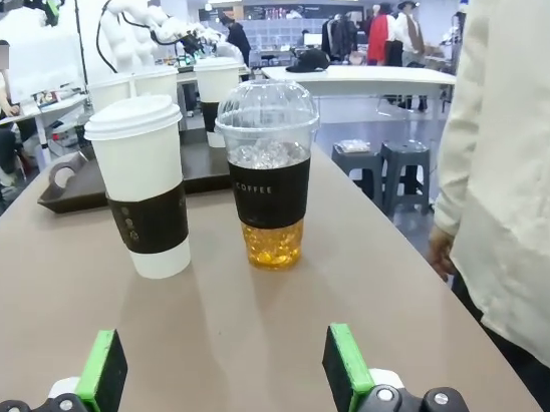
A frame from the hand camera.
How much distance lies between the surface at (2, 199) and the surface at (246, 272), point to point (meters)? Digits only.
3.25

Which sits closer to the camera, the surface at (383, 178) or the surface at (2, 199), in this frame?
surface at (383, 178)

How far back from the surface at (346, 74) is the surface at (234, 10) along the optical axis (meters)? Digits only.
3.41

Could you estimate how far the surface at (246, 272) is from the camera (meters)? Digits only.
0.36

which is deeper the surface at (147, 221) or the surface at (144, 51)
surface at (144, 51)

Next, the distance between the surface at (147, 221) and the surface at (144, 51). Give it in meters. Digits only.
2.33

